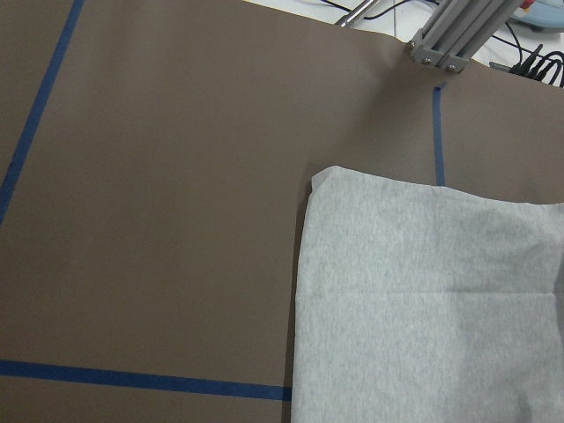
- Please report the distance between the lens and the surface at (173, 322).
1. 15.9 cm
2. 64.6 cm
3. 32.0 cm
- 3. 32.0 cm
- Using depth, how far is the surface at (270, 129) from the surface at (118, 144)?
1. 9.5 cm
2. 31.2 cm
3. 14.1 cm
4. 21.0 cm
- 3. 14.1 cm
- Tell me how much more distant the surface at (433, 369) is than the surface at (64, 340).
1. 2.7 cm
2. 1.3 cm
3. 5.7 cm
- 3. 5.7 cm
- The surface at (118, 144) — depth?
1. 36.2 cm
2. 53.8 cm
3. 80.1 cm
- 1. 36.2 cm
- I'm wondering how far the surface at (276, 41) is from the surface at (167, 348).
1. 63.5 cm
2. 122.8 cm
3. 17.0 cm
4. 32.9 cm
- 4. 32.9 cm
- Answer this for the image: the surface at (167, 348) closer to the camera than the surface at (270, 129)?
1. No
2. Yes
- 2. Yes
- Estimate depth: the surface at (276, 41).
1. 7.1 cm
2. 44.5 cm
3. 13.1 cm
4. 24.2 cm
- 2. 44.5 cm
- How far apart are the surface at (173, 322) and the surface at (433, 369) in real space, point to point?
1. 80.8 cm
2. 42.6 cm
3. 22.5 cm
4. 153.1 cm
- 3. 22.5 cm
